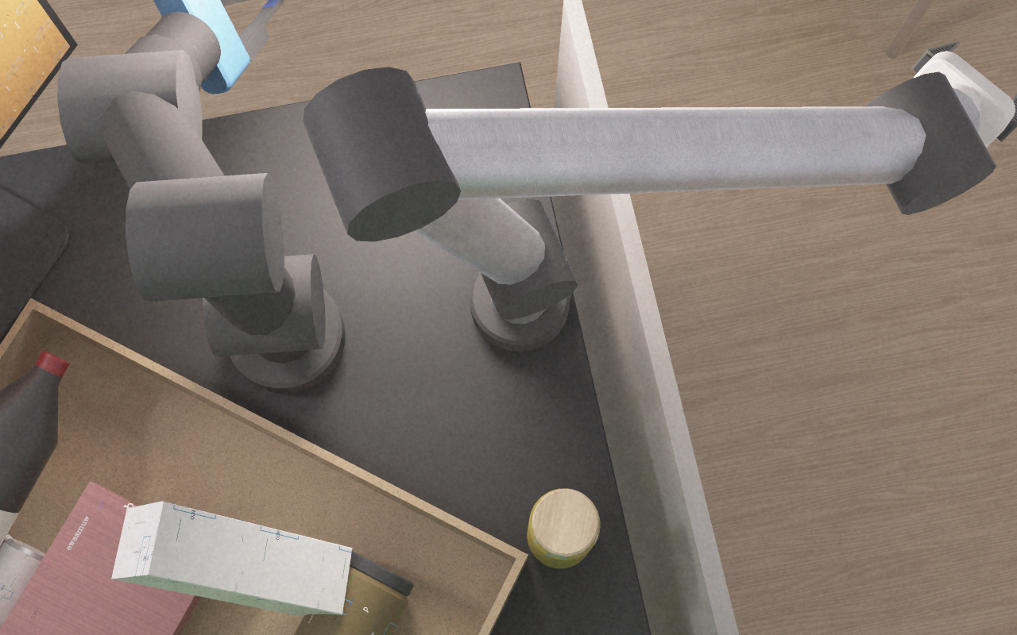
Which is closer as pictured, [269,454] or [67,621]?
[67,621]

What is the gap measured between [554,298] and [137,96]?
444 mm

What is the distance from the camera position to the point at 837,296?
2326 mm

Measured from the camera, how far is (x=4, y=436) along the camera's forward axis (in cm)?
117.1

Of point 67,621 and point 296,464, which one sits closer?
point 67,621

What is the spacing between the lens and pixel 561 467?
51.38 inches

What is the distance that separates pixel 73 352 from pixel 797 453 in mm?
1390

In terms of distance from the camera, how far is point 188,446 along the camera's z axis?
130.8 cm

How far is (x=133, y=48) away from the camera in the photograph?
3.718ft

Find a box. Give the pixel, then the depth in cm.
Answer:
[231, 560], 109.8 cm

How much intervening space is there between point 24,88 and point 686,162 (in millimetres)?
768

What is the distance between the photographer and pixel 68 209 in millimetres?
1387

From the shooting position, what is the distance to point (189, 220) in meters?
0.932

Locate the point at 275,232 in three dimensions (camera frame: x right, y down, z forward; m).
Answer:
(-0.194, -0.071, 0.989)

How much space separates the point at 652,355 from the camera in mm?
1231

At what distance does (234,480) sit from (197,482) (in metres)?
0.041

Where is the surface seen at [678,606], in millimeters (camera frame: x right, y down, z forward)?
(196, 333, 1371)

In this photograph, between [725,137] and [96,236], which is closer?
[725,137]
